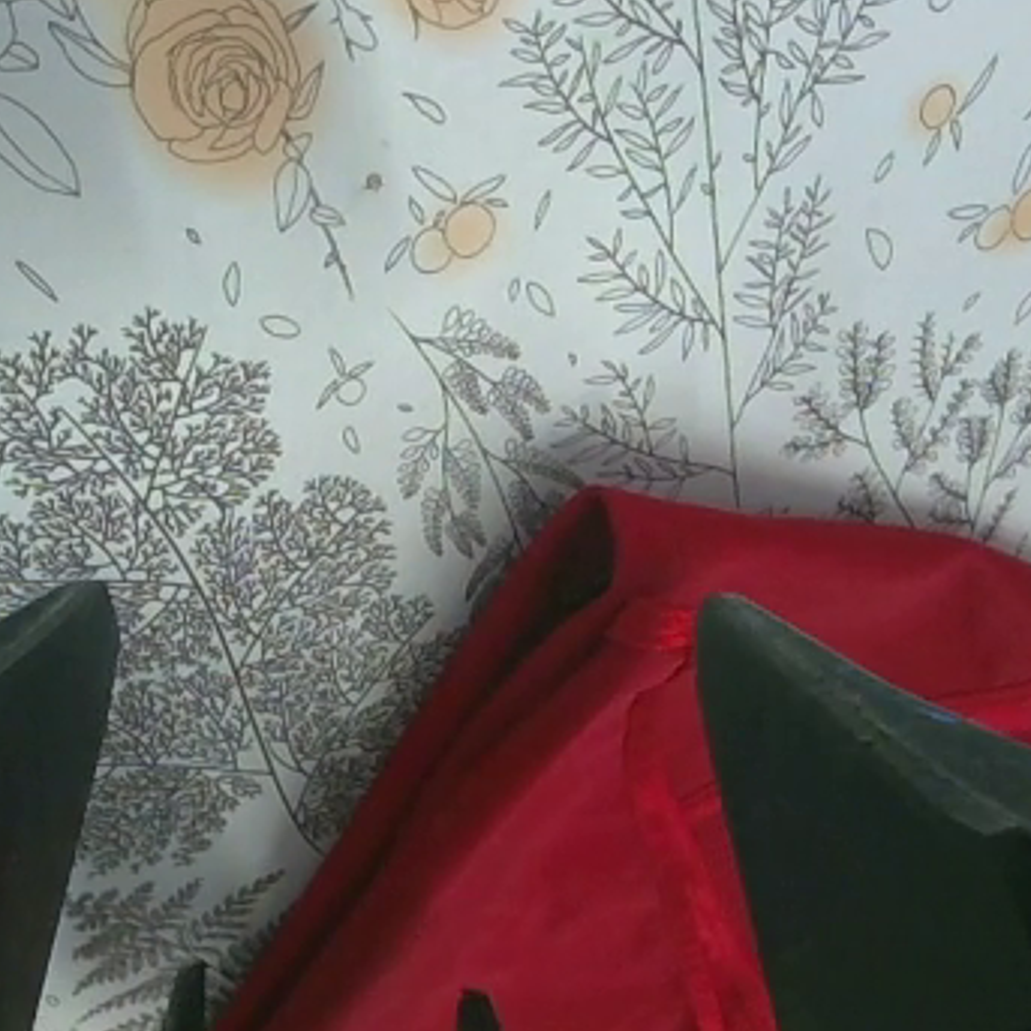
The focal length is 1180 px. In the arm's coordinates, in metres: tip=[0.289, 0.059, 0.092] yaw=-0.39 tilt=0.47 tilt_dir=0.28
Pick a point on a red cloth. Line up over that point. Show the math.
Red cloth: pixel (608, 918)
Going straight down, the gripper lands at: (245, 352)
Gap right in the picture ≈ 0.097 m
Gap up in the picture ≈ -0.212 m
Picture right, in the arm's axes = (cos(yaw), sin(yaw)) = (cos(-0.39), sin(-0.39)) = (0.925, -0.380)
Picture up, in the arm's axes = (-sin(yaw), cos(yaw)) = (0.380, 0.925)
Move = gap right × picture right + gap up × picture up = 0.097 × (0.925, -0.380) + (-0.212) × (0.380, 0.925) = (0.009, -0.233) m
Goal = tip + move = (0.289, 0.059) + (0.009, -0.233) = (0.298, -0.174) m
Length of the move = √(0.009² + (-0.233)²) = 0.233 m
Lined up already (within 0.02 m)? 0.233 ≥ 0.02, so no
